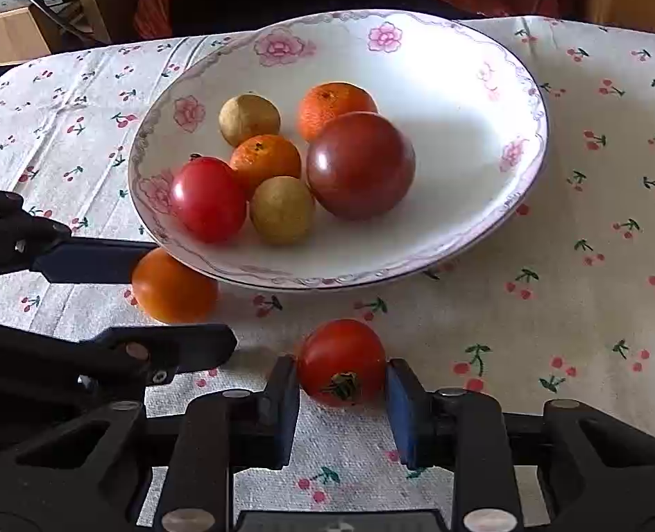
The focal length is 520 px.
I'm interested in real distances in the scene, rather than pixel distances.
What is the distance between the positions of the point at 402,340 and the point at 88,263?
11.8 centimetres

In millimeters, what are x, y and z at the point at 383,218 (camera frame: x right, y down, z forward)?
(22, -19, 206)

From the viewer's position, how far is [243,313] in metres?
0.20

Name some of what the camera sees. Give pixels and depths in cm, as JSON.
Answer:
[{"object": "white flowered bowl", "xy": [479, 48], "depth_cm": 23.0}, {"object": "orange", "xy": [175, 288], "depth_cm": 18.1}, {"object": "small red tomato", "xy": [341, 361], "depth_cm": 13.8}]

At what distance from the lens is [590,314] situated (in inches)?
6.75

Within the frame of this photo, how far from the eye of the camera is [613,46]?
0.813 ft

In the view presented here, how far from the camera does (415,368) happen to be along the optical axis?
0.572 feet

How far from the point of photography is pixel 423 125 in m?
0.24

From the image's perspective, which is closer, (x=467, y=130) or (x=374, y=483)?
(x=374, y=483)

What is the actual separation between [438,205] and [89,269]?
13.8cm

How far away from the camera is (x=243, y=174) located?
0.669 feet

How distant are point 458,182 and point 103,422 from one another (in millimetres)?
169

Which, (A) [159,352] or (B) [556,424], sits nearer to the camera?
(B) [556,424]

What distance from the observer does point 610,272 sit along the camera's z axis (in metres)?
0.18

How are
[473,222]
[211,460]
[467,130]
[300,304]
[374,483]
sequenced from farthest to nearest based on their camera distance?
[467,130] → [300,304] → [473,222] → [374,483] → [211,460]

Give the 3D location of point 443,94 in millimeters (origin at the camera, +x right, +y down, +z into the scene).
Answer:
(57, -85, 242)

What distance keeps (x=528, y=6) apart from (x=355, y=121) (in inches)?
10.39

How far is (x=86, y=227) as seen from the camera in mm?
240
